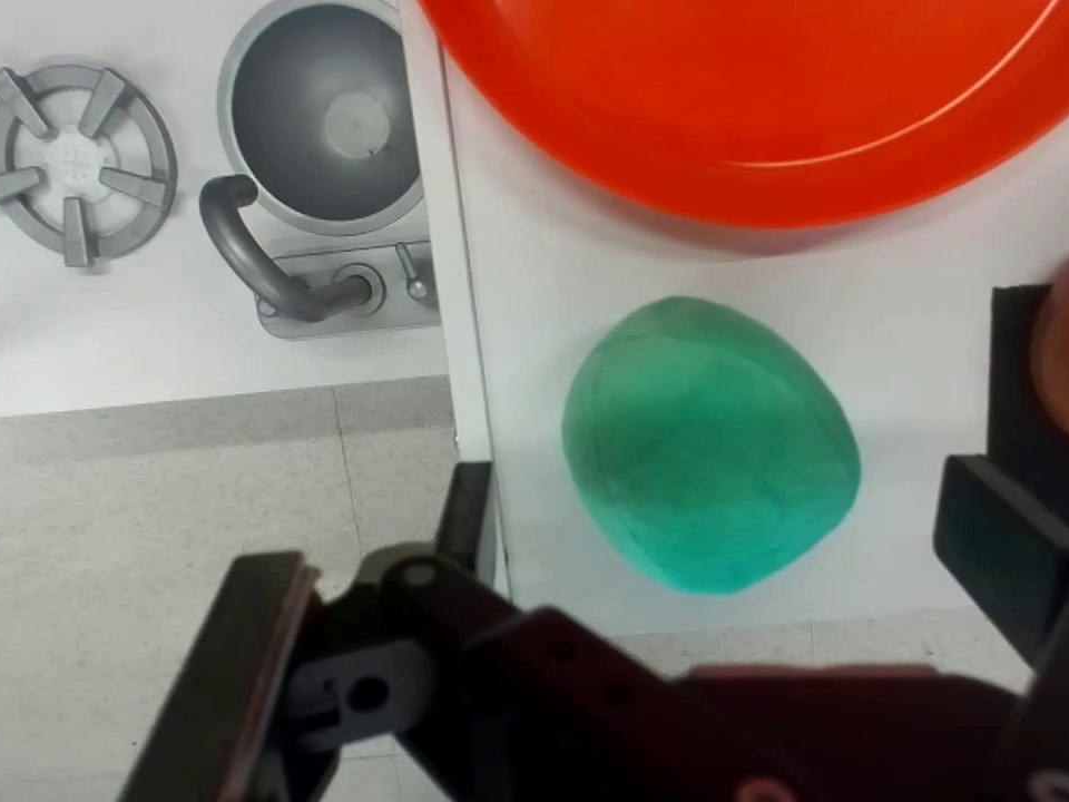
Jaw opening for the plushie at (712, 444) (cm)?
5.7
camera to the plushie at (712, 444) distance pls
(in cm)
16.4
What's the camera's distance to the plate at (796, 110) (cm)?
19.6
